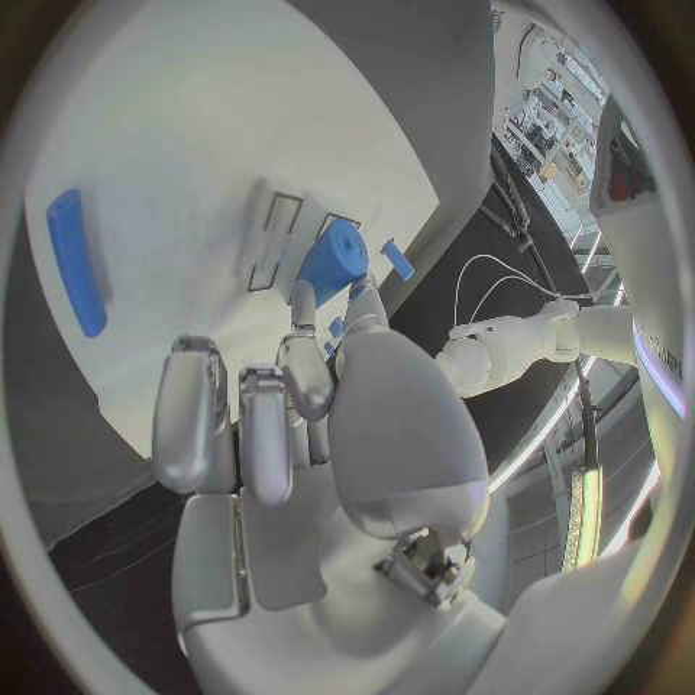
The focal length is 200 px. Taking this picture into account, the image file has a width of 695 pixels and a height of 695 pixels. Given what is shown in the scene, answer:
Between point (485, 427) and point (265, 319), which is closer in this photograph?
point (265, 319)

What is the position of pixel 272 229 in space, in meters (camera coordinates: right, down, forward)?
(-0.038, -0.052, 0.097)

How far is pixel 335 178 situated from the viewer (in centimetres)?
11.1

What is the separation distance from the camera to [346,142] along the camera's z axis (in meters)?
0.093

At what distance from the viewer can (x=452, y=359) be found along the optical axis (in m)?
0.302

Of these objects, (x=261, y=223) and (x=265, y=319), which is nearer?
(x=261, y=223)

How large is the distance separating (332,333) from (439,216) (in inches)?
10.27

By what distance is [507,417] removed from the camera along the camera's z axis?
81.9 centimetres

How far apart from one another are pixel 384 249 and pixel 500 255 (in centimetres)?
61.0

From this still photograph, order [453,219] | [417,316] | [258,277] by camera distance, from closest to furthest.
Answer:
[258,277]
[453,219]
[417,316]

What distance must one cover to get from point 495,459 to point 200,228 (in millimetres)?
1431

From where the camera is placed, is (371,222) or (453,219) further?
(453,219)

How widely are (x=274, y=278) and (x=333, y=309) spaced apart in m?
0.140

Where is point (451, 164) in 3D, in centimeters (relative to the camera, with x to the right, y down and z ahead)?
(14.5, -19.2, 18.9)

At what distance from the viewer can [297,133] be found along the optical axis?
0.073 m

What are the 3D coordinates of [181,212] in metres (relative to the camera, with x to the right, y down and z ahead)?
(-0.071, -0.048, 0.062)

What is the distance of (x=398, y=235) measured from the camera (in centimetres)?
23.7

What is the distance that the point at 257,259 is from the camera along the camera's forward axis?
0.345 feet

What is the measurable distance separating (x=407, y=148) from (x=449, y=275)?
0.624 m

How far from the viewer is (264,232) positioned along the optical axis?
96 mm

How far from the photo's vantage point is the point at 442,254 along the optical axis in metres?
0.616

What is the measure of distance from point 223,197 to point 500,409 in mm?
1245

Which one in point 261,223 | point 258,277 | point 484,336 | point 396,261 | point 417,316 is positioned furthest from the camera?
point 417,316
